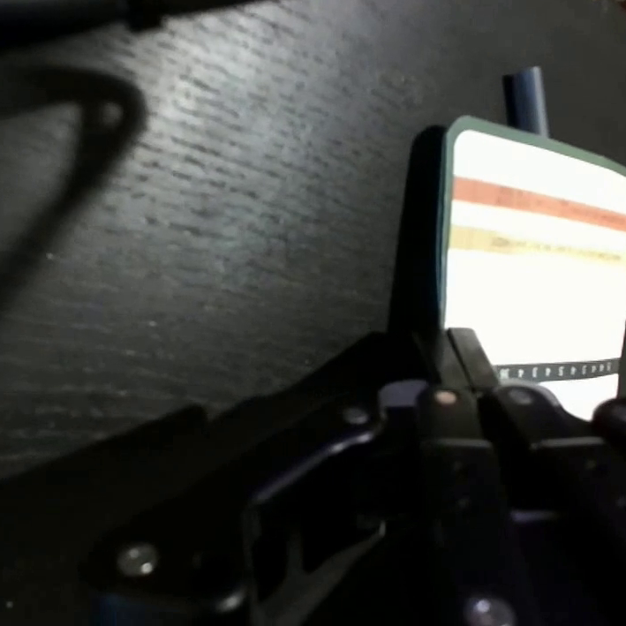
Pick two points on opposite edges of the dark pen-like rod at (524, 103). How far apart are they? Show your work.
Actual size ≈ 1.8 cm
Edge pixels: (521, 69), (528, 131)
Size in the image = √((528 − 521)² + (131 − 69)²) = 62 px
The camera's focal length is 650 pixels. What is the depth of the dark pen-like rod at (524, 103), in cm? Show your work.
Depth = focal length × actual size / size in the image = 650 × 1.8 / 62 = 18.9 cm
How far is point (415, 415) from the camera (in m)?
0.124
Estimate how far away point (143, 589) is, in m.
0.081
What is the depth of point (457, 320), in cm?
18.0
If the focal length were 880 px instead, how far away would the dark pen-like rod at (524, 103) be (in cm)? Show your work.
Depth = focal length × actual size / size in the image = 880 × 1.8 / 62 = 25.5 cm
